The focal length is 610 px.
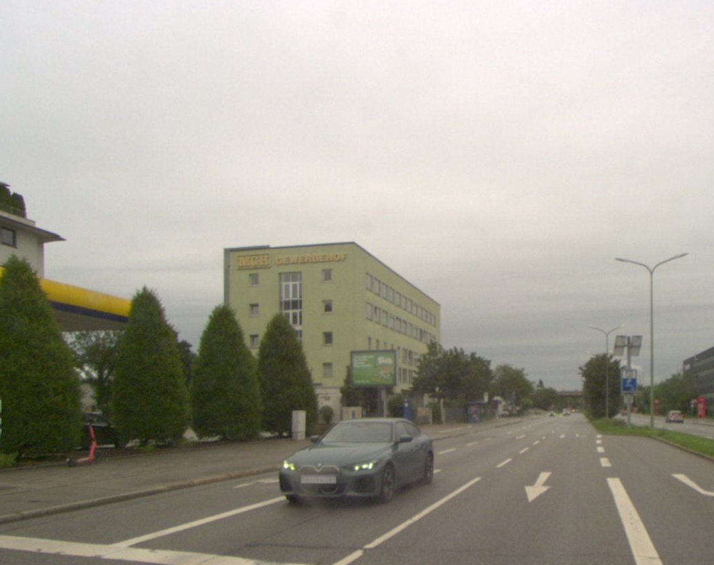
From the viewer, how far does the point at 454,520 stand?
27.9ft

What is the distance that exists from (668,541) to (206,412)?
21.5m

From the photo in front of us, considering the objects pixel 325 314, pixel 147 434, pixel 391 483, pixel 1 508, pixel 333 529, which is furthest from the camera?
pixel 325 314

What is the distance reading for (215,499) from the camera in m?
12.0

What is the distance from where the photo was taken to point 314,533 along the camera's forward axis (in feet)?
27.3

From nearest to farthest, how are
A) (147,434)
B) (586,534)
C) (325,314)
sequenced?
(586,534) < (147,434) < (325,314)

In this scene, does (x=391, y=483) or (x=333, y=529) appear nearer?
(x=333, y=529)

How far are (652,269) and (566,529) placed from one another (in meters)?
31.1

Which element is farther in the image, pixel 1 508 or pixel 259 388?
pixel 259 388

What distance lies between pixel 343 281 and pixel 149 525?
188 ft

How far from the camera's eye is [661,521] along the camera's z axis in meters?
7.76

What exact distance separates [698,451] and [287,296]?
5404cm

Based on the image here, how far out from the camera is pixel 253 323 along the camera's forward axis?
228ft

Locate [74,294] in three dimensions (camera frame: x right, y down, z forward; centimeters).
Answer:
(-908, 62, 2211)

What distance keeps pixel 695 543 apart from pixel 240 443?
831 inches

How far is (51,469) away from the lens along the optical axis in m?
16.2

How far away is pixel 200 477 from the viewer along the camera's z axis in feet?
50.2

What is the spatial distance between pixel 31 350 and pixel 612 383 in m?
64.4

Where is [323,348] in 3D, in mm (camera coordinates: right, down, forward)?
(-3178, 7227, 66026)

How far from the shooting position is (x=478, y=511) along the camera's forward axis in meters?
9.36

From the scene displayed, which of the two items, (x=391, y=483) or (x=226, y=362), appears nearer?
(x=391, y=483)

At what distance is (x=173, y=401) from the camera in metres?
21.4

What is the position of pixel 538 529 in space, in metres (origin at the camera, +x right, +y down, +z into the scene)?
(2.52, 3.37, 7.69)
